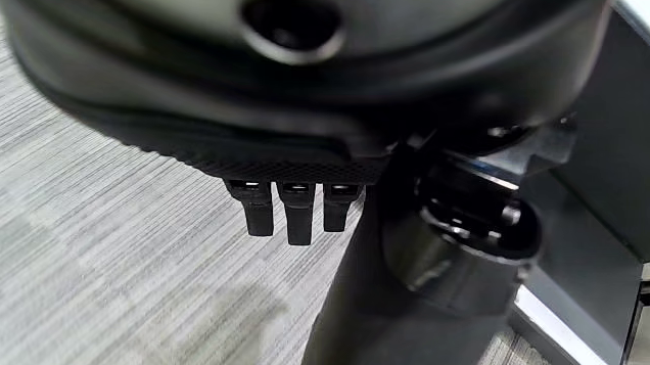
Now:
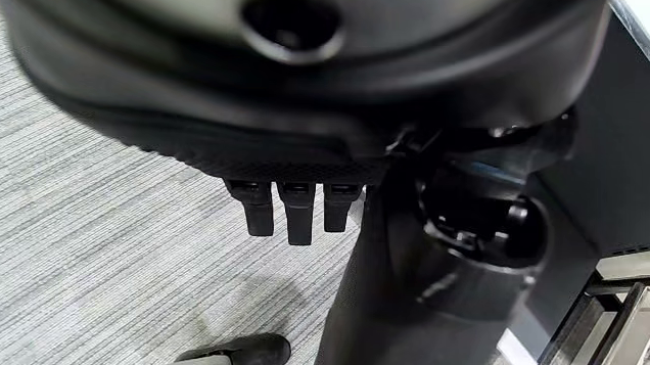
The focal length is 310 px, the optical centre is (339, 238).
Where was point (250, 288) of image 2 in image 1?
hidden
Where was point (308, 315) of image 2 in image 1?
hidden
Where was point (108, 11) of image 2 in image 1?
on the gripper
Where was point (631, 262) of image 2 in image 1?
out of view
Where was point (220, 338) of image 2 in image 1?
out of view
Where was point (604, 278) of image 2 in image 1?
[646, 280]
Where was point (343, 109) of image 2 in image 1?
on the gripper
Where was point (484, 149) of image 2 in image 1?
on the gripper
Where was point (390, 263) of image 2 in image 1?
on the gripper
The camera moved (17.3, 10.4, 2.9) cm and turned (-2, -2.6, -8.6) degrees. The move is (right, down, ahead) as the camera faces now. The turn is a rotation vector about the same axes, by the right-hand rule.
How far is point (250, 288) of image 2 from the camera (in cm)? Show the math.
Same point in image 1: hidden, so can't triangulate
Depth: about 60.9 cm
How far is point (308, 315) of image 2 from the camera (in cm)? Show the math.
Same point in image 1: hidden, so can't triangulate
Depth: about 63.3 cm
